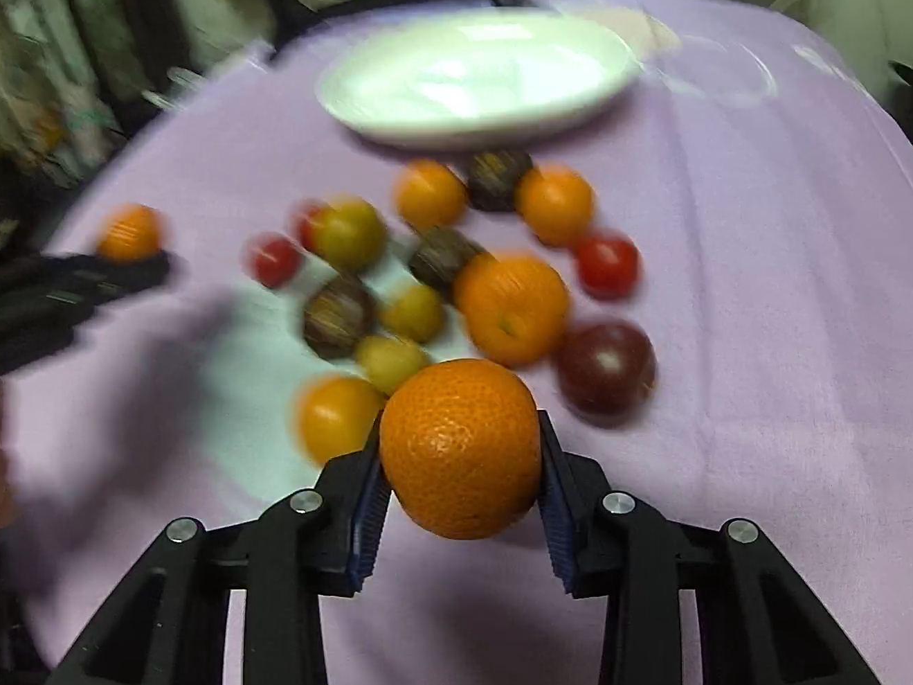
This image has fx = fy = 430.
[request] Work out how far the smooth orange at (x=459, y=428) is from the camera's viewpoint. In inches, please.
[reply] The camera sees the smooth orange at (x=459, y=428) at a depth of 3.5 inches.
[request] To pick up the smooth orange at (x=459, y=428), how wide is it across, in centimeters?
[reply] Width-wise, the smooth orange at (x=459, y=428) comes in at 3.6 centimeters.
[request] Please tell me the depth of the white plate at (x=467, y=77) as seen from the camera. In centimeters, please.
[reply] In this image, the depth of the white plate at (x=467, y=77) is roughly 32.5 centimeters.
